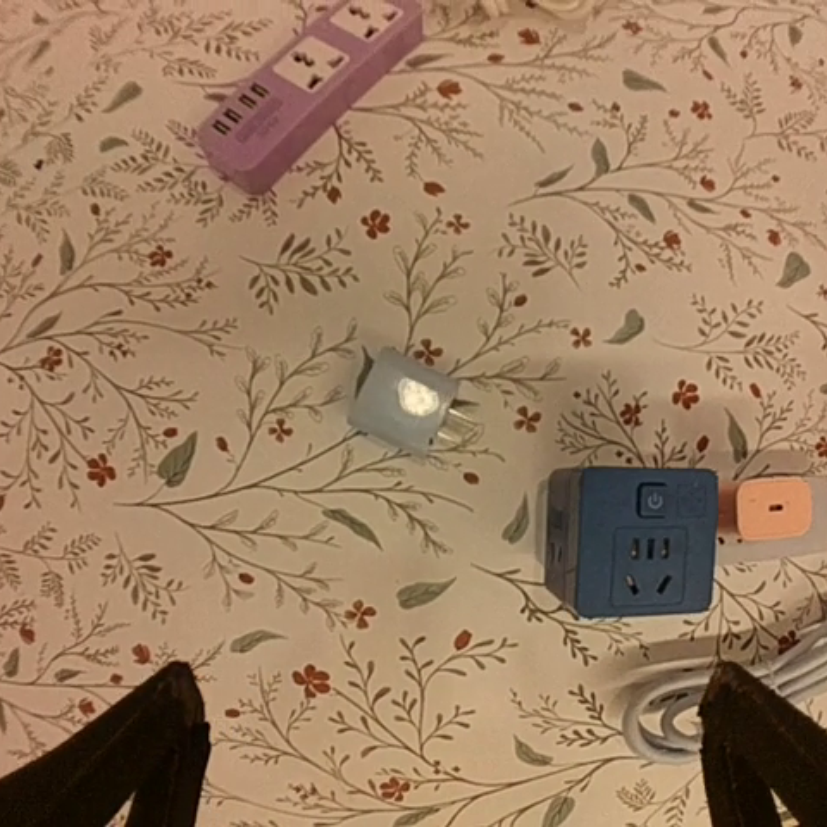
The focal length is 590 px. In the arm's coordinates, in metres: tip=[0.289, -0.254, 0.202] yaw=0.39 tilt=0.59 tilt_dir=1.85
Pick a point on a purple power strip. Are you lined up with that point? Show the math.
Purple power strip: at (286, 104)
Spot straight below the gripper: (424, 566)
Offset right in the picture: about -0.080 m
Offset up in the picture: about 0.247 m
Picture right, in the arm's axes = (cos(yaw), sin(yaw)) = (cos(0.39), sin(0.39)) = (0.925, 0.380)
Picture up, in the arm's axes = (-sin(yaw), cos(yaw)) = (-0.380, 0.925)
Move = offset right * picture right + offset up * picture up = -0.080 * (0.925, 0.380) + 0.247 * (-0.380, 0.925) = (-0.168, 0.198) m
New position = tip + move = (0.289, -0.254) + (-0.168, 0.198) = (0.121, -0.056) m
Distance to move = sqrt((-0.168)^2 + 0.198^2) = 0.260 m
Lined up (within 0.02 m)? 0.260 >= 0.02, so no
